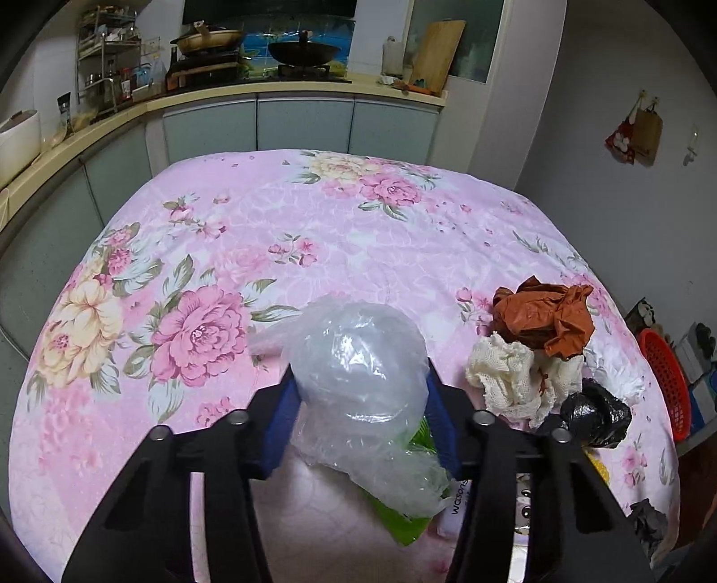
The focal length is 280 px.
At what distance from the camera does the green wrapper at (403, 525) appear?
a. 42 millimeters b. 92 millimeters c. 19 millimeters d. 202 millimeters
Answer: b.
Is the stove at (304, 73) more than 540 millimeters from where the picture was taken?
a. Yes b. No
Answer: a.
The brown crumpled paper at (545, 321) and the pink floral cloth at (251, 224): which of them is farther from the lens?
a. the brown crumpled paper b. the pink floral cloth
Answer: b.
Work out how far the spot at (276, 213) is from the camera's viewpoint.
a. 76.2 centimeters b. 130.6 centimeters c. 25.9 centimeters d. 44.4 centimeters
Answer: c.
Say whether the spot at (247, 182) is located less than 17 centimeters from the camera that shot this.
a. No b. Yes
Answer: a.
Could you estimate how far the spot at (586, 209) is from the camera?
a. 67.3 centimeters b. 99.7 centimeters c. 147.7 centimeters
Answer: c.
